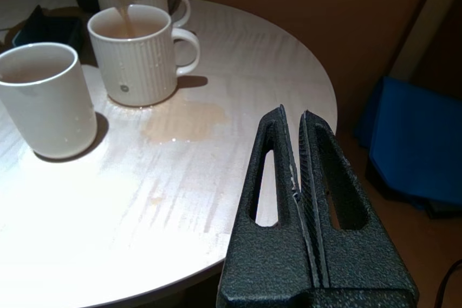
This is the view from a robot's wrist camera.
Operator: Let's figure out how wide the ribbed mug at (138, 59) is. Tell me briefly.
Robot: Width-wise, the ribbed mug at (138, 59) comes in at 11.8 centimetres.
Operator: Find the distance between the pale puddle at (184, 121) and the camera. Use a full sentence.
Robot: The pale puddle at (184, 121) lies at roughly 41.6 centimetres from the camera.
Operator: Estimate the camera's range to the ribbed mug at (138, 59). Use a full sentence.
Robot: The distance between the lens and the ribbed mug at (138, 59) is 38.6 centimetres.
Operator: Could you work out the distance between the ribbed mug at (138, 59) and the pale puddle at (184, 121)? Use a full sentence.
Robot: The vector from the ribbed mug at (138, 59) to the pale puddle at (184, 121) has a length of 8.6 centimetres.
